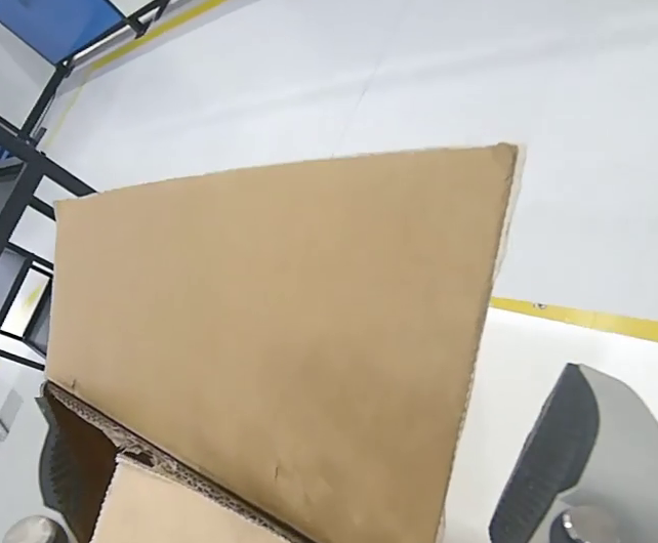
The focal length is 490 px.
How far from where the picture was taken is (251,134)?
6.336ft

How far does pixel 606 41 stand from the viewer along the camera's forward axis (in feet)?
3.863

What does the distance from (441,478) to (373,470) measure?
22 mm

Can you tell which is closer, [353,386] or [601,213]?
[353,386]

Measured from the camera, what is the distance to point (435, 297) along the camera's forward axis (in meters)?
0.137

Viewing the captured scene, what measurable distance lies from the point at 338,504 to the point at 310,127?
1669mm

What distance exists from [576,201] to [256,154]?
45.31 inches

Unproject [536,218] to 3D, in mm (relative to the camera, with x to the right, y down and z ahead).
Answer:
(424, -99, 1053)

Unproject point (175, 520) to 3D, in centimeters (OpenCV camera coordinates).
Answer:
(-6.1, 9.9, 18.2)

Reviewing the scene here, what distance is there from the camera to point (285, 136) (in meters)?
1.792

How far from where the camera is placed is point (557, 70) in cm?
122.3

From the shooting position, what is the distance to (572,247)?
0.975 metres

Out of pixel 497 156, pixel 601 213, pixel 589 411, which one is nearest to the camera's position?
pixel 589 411

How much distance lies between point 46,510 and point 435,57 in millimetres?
1612

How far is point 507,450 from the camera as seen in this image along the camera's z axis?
0.273m

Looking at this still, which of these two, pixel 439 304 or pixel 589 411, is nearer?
pixel 589 411

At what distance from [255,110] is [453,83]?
2.831 feet

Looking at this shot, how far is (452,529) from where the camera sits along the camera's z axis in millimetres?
266

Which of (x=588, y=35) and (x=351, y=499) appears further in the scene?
(x=588, y=35)

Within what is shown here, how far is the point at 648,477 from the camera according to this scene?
73 mm

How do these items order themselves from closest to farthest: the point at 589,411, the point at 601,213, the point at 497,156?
the point at 589,411 → the point at 497,156 → the point at 601,213

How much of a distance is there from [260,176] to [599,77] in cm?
119.4

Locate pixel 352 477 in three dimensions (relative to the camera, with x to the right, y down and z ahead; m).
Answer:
(0.006, 0.064, 0.144)
